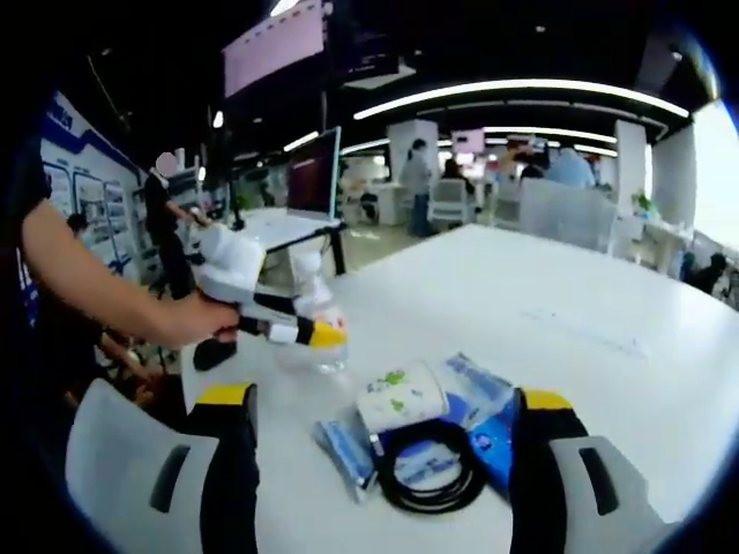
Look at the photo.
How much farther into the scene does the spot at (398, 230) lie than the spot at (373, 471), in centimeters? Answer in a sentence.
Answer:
Compared with the spot at (373, 471), the spot at (398, 230) is farther from the lens by 389 cm.
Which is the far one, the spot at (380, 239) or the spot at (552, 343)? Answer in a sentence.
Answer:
When the spot at (380, 239) and the spot at (552, 343) are compared by camera distance, the farther is the spot at (380, 239).
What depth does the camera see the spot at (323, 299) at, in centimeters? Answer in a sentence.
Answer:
The distance from the camera to the spot at (323, 299) is 29 cm.
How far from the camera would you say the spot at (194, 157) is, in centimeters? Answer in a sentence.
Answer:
From the viewpoint of this photo, the spot at (194, 157) is 295 cm away.
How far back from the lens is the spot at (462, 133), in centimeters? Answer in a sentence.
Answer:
The distance from the camera to the spot at (462, 133) is 294 cm.
